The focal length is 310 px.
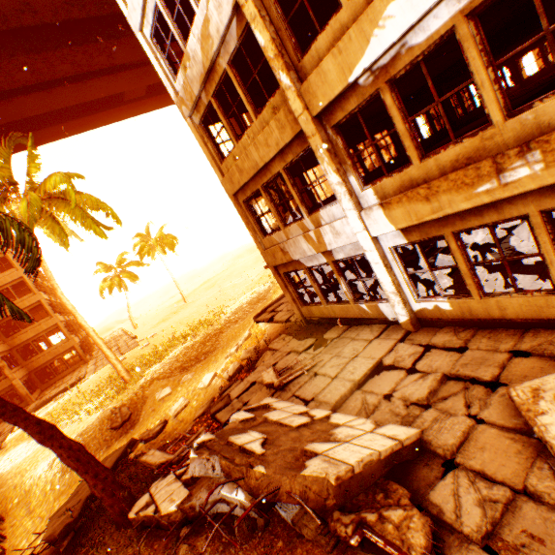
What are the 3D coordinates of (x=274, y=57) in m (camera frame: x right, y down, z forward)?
(-0.08, -4.76, 6.88)

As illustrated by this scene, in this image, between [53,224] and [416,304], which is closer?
[416,304]

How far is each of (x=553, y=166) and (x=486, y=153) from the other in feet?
2.96

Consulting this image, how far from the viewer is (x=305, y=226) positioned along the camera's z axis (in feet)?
30.7

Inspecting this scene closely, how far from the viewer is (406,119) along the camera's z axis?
5829 millimetres

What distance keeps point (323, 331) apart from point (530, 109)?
7991 millimetres

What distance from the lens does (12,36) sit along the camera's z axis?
46.2 ft

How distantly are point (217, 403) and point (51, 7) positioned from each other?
17481 mm

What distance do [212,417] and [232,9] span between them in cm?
1109

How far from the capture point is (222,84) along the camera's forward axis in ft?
29.5

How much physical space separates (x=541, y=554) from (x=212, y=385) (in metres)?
12.0

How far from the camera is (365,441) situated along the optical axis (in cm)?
445

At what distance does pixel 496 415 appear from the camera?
4.73 meters

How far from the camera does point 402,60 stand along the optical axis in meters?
5.32

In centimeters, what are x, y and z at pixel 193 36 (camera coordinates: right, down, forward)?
(-235, -667, 872)

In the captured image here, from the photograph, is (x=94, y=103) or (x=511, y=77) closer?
(x=94, y=103)

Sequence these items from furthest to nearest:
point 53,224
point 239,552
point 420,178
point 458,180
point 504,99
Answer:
1. point 53,224
2. point 420,178
3. point 458,180
4. point 504,99
5. point 239,552

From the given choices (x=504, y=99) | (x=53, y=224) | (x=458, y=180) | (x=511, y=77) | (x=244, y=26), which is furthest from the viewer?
(x=511, y=77)

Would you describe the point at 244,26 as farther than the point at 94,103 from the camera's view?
No

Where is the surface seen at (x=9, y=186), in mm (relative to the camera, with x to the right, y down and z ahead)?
(-14332, -4839, 16117)

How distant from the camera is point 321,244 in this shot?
29.8 feet

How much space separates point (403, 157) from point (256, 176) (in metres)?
10.0

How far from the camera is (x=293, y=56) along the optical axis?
675 cm
